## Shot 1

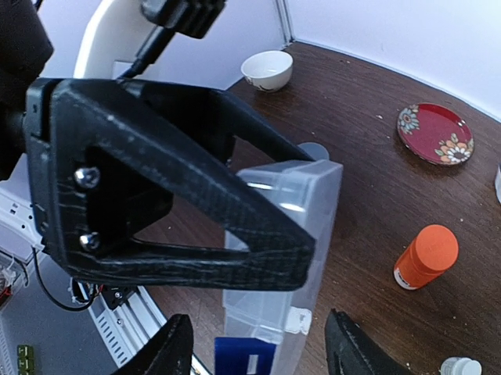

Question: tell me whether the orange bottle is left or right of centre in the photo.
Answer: right

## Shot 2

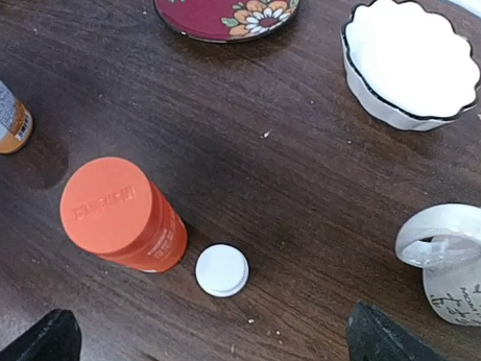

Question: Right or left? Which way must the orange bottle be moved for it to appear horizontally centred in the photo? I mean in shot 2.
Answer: right

